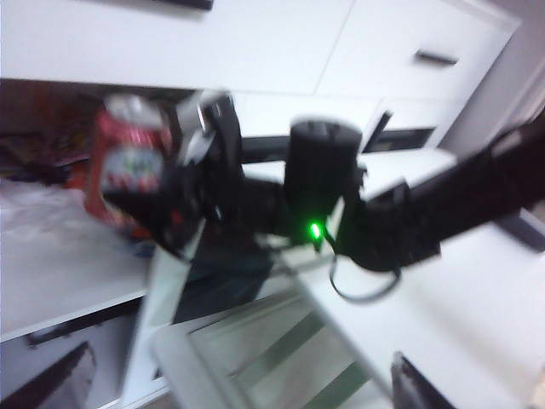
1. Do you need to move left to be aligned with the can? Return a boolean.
true
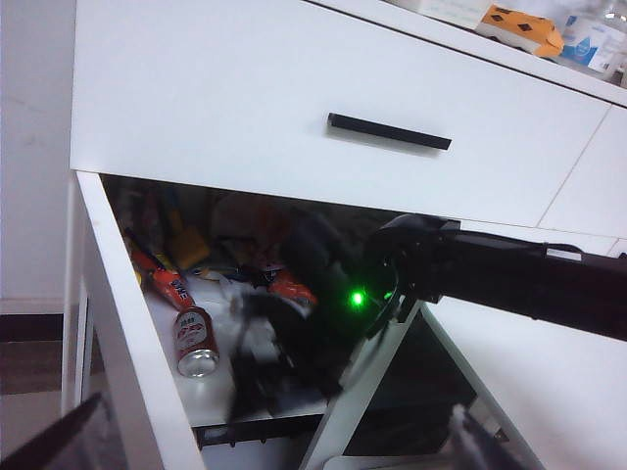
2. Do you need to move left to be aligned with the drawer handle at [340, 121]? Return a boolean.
false
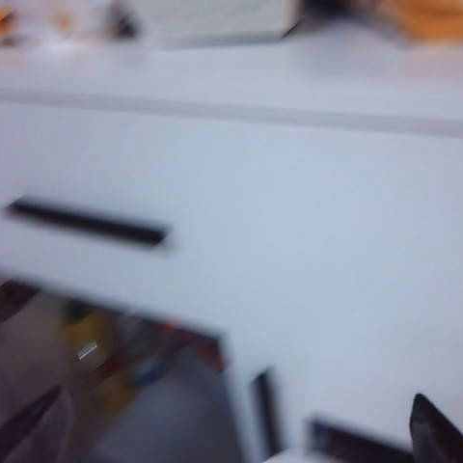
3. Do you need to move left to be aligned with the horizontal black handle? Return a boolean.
true
